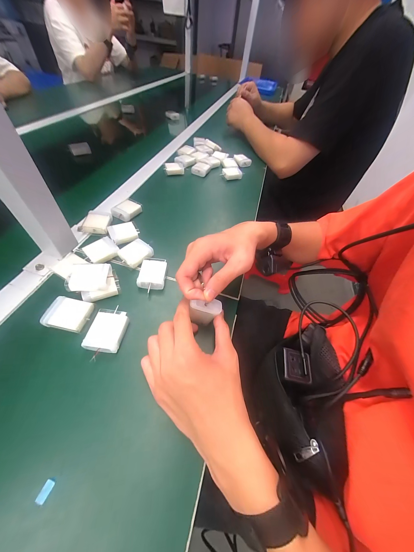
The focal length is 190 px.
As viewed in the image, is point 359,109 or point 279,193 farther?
point 279,193

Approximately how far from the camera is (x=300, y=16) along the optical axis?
57.2 centimetres

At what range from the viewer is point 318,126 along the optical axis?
52.0cm

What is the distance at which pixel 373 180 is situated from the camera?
149.5cm

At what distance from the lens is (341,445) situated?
10.43 inches

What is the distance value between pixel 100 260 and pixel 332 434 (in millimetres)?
442

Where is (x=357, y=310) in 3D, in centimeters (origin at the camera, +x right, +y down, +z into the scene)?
(30.2, 7.0, 38.2)

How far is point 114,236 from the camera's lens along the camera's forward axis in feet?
1.132

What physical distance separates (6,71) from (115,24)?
0.727m

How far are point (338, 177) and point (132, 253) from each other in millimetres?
764

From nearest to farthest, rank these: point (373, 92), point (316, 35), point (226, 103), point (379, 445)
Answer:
point (379, 445)
point (373, 92)
point (316, 35)
point (226, 103)

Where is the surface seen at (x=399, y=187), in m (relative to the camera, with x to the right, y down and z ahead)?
(0.270, -0.125, 0.268)

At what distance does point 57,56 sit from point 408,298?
7.107ft

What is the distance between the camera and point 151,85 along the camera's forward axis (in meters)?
1.119

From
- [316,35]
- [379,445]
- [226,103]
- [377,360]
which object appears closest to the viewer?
[379,445]

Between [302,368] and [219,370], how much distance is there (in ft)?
0.631

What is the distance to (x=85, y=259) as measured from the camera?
0.313 meters

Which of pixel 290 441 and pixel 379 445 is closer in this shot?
pixel 379 445

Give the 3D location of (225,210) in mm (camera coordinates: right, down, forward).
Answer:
(60, -210, 614)

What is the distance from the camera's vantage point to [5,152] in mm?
208

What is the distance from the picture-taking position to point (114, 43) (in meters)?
1.240

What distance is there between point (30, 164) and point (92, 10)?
1809mm
